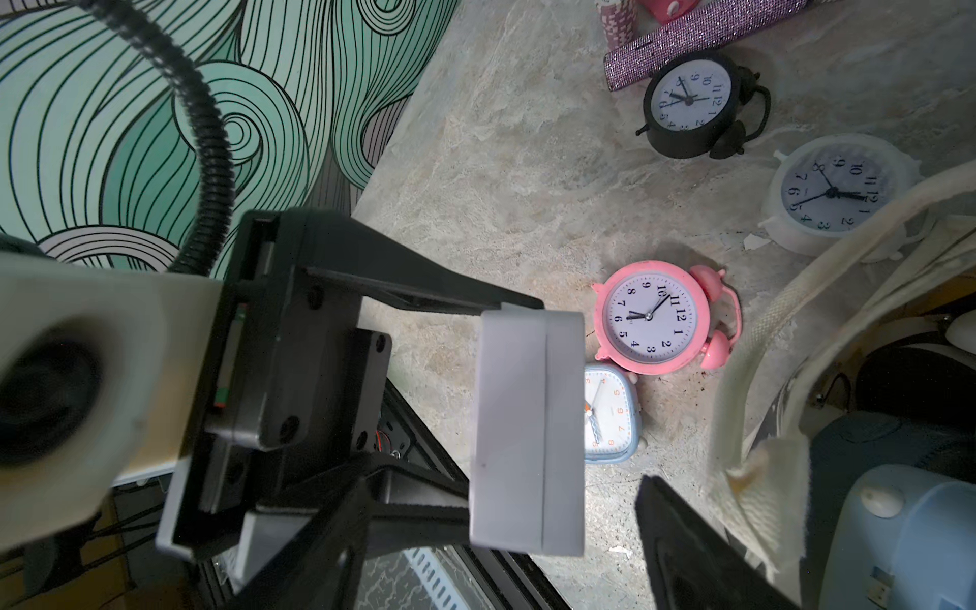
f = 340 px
As the camera sees it, getting the black twin-bell clock located at (x=687, y=103) to the pink twin-bell alarm clock located at (x=654, y=316) takes a move of 0.03 m left, 0.20 m down and 0.00 m back.
Vertical direction of the light blue square clock located at (x=610, y=412) from the white round clock located at (x=834, y=194) in the frame: down
Best lateral move for the gripper to clear the light blue square clock located at (x=610, y=412): left.
